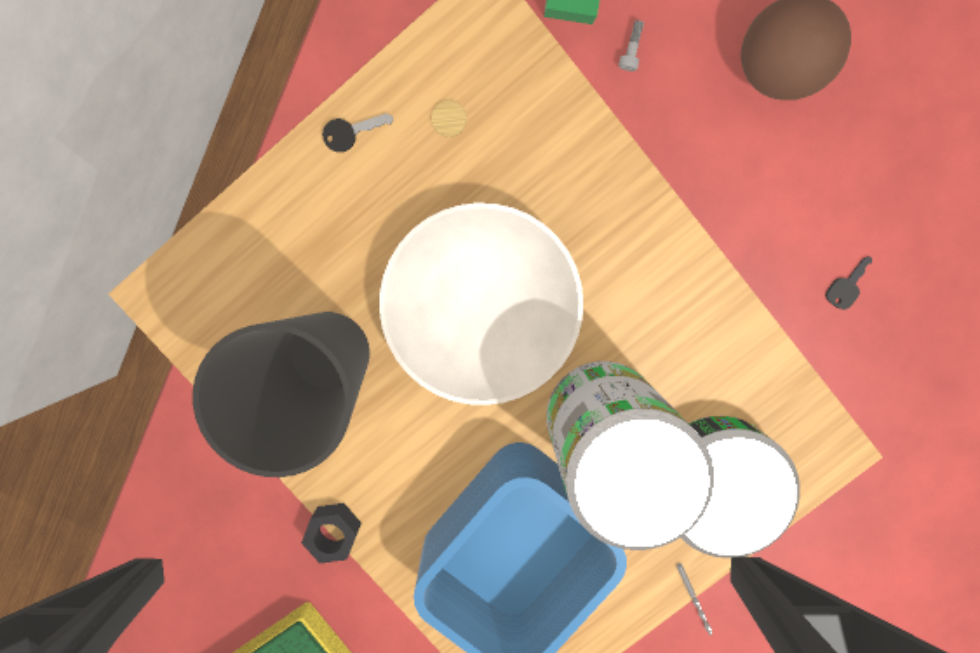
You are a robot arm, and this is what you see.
The axial distance from the jaws to the nut at (x=324, y=544) is 11.6 in.
Along the tool axis, the coin at (x=448, y=119) sits beyond the tool tip by 12.2 in.
Taken left-right from the claw, the bin at (x=514, y=566) is located 1.0 in to the right.
To line the gripper up with the nut at (x=324, y=544), it needs to move 4.1 in to the left.
Relative to where the gripper currently aims, the key at (x=349, y=131) lies 3.2 in to the left and 3.9 in up.
Measured from the fingertips, the bowl at (x=481, y=303) is 11.9 in away.
In gripper coordinates, the vertical delta from the gripper's pointing axis to the coin at (x=448, y=119) is 4.2 in up.
